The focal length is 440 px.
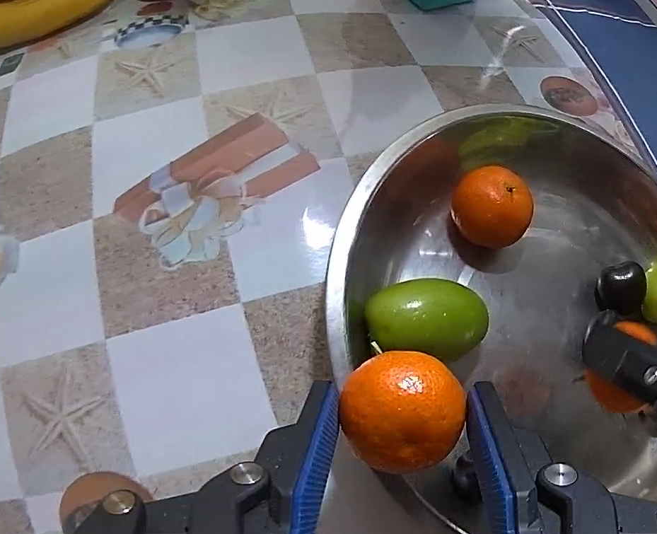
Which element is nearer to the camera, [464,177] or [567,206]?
[464,177]

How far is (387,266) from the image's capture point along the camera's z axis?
0.192 m

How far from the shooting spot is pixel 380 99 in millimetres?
235

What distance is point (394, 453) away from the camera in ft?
0.345

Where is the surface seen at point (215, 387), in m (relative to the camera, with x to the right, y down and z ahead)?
(-0.049, 0.050, 0.174)

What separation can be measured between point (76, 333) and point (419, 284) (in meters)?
0.155

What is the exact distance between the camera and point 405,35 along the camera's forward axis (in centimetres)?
26.3

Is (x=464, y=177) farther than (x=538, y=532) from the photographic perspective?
Yes

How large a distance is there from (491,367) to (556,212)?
10.2 centimetres

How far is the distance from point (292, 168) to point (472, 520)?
0.591ft

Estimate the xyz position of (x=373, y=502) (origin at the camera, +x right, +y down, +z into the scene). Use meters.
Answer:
(0.016, 0.098, 0.161)

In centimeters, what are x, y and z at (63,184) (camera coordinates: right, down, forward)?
(-14.5, -4.4, 20.0)

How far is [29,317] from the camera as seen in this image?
0.575 ft

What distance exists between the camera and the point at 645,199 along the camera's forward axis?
20.9cm

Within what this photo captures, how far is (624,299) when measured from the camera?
0.615ft

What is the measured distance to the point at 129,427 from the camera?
0.538 feet

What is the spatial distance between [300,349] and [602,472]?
0.164 metres

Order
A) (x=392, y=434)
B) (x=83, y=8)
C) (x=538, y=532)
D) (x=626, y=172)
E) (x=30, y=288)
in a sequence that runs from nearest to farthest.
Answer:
(x=538, y=532) → (x=392, y=434) → (x=30, y=288) → (x=626, y=172) → (x=83, y=8)

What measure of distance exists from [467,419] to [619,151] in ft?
0.641

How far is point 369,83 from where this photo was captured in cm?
23.9

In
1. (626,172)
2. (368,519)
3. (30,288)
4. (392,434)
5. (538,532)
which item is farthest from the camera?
(626,172)

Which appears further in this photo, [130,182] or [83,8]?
[83,8]

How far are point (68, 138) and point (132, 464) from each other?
174mm
